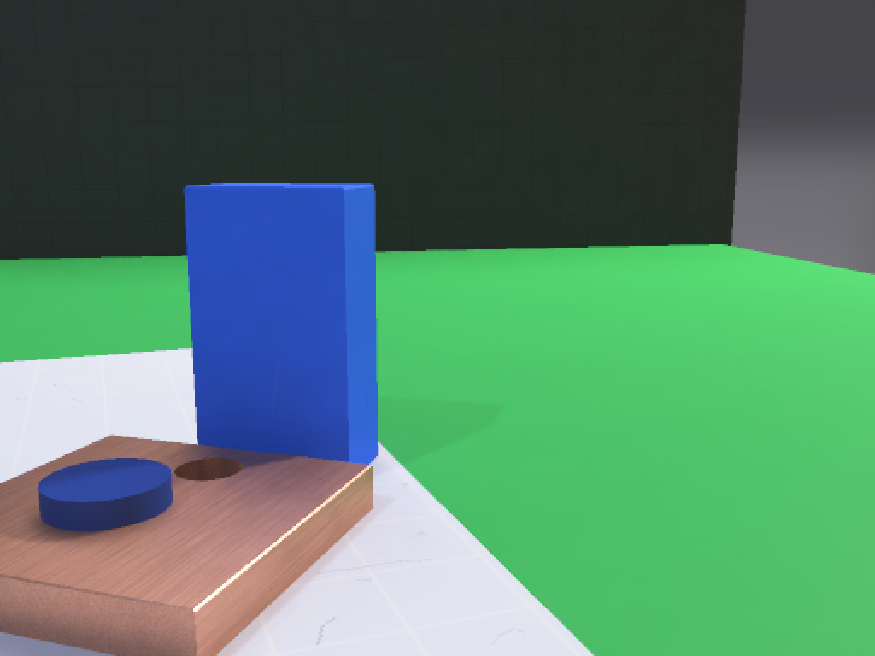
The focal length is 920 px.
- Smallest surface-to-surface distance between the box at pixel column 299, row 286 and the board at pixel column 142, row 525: 0.010 metres
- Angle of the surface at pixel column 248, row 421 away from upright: 0 deg
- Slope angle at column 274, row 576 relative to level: 90 deg
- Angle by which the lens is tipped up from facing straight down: 79 deg
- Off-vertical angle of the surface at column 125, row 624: 0 deg
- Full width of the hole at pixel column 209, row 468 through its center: 0.021 metres
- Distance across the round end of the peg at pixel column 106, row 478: 0.035 metres
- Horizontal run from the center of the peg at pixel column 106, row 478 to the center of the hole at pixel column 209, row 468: 0.037 metres
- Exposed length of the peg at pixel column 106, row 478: 0.008 metres
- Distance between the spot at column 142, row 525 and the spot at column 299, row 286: 0.095 metres
